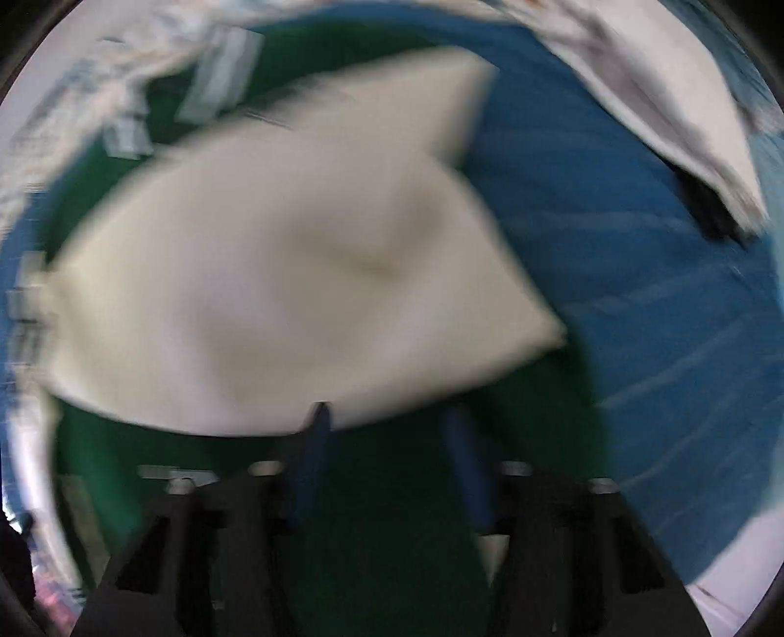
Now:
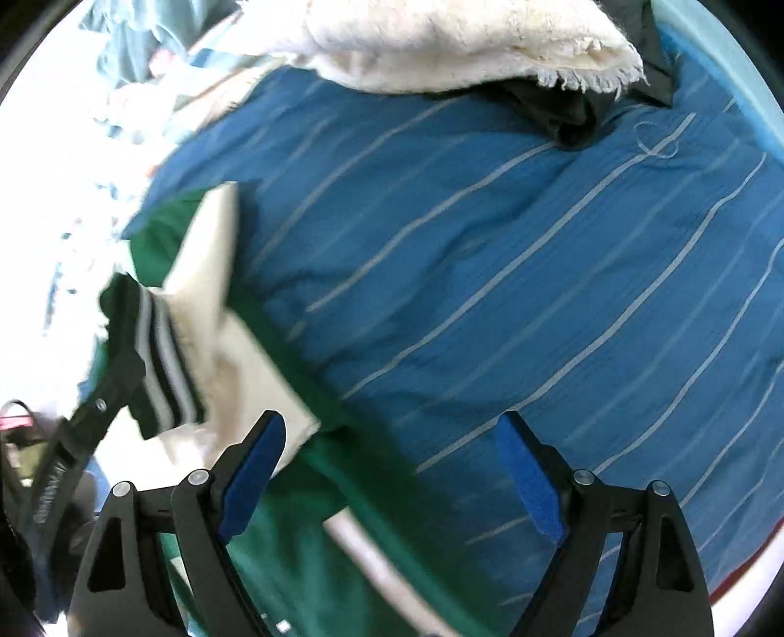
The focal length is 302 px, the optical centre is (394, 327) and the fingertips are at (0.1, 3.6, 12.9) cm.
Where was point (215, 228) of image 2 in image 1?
[456, 85]
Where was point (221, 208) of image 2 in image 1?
[469, 75]
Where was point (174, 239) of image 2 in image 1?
[354, 49]
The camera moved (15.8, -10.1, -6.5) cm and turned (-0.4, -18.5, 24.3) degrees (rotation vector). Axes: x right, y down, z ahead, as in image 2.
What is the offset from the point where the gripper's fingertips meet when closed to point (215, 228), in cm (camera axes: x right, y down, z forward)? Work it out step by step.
Same point in image 1: (456, 85)
Lens distortion: too large to triangulate
Depth ≈ 20.3 cm
Right of the camera ≈ -14.5 cm
Down from the camera ≈ -8.0 cm
From the fingertips = (right, down, depth) - fingertips = (-14.5, -8.0, 20.3) - (0.1, 3.6, 12.9) = (-14.6, -11.6, 7.4) cm
Between the fingers? no
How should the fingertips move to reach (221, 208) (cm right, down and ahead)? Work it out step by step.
Same point in image 1: (469, 75)
Lens distortion: too large to triangulate
Depth ≈ 20.7 cm
Right of the camera ≈ -14.5 cm
Down from the camera ≈ -9.9 cm
From the fingertips = (right, down, depth) - fingertips = (-14.5, -9.9, 20.7) - (0.1, 3.6, 12.9) = (-14.6, -13.5, 7.8) cm
Between the fingers? no
